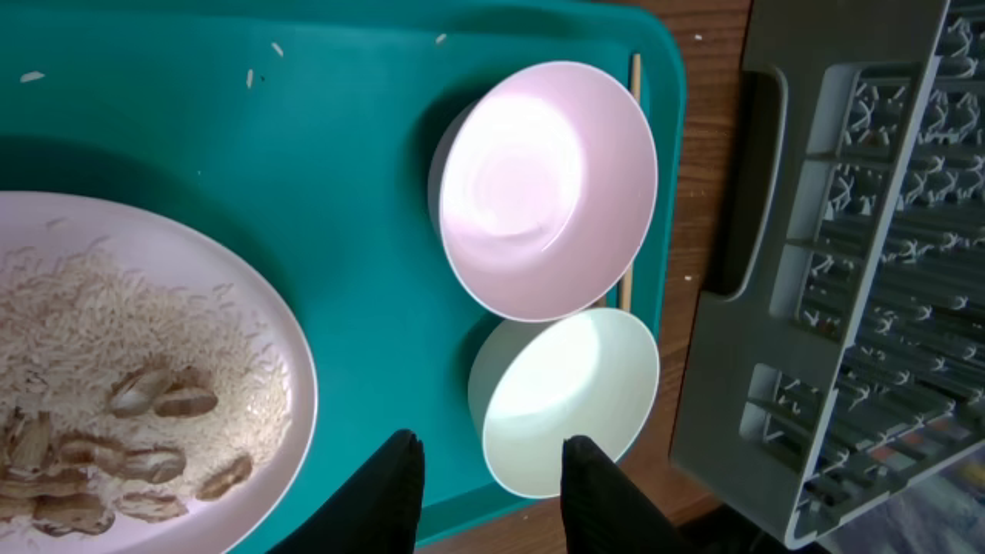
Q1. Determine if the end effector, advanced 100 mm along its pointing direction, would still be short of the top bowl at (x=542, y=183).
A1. yes

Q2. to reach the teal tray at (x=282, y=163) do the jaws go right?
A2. no

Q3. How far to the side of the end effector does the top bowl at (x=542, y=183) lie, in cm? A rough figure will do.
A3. 3 cm to the right

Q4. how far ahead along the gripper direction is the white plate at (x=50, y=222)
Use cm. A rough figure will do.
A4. 10 cm

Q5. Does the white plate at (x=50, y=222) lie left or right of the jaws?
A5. left

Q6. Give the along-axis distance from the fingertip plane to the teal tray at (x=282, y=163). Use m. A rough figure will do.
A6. 0.15 m

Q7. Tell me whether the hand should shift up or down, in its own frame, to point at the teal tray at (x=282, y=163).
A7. up

